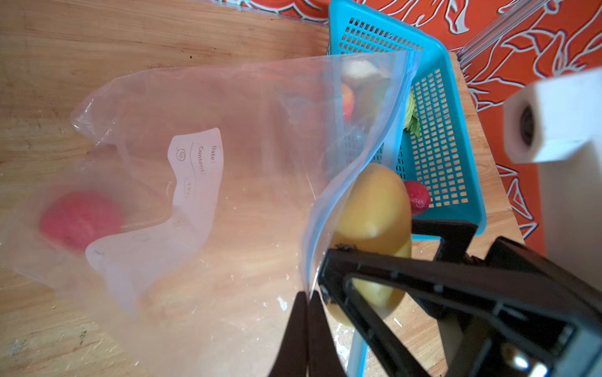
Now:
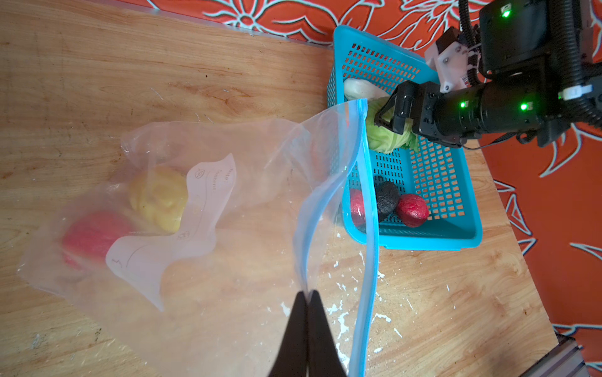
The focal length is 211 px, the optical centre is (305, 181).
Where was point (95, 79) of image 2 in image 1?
[65, 61]
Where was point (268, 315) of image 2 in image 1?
[264, 310]
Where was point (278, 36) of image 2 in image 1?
[269, 12]
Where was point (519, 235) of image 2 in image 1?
[521, 219]
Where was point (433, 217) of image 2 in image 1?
[434, 204]
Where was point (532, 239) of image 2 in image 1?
[533, 224]
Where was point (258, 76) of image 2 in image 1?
[248, 57]
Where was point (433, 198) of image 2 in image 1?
[436, 185]
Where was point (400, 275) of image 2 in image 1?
hidden
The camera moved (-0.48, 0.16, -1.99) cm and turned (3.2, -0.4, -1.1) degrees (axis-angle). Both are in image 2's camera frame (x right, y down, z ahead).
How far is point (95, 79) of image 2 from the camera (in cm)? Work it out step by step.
Same point in image 1: (65, 61)
Lens distortion: small, but non-square pixels can throw off triangulation
Depth by eye ≈ 30.5 cm
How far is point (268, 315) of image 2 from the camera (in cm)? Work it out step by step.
Same point in image 1: (264, 310)
Lens distortion: small, but non-square pixels can throw off triangulation
Depth by eye ≈ 29.8 cm
